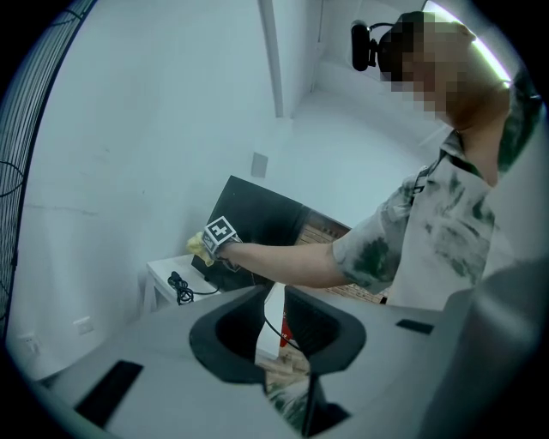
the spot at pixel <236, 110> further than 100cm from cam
no
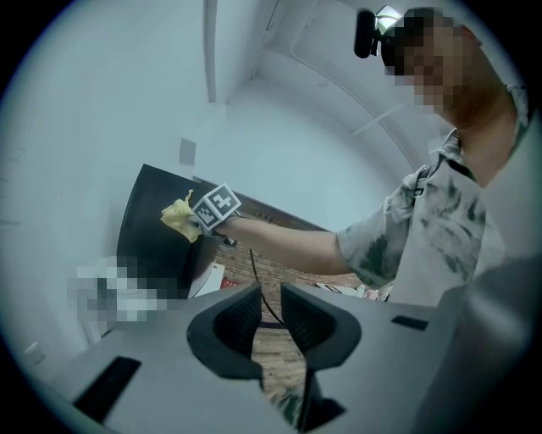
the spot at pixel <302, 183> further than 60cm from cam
yes
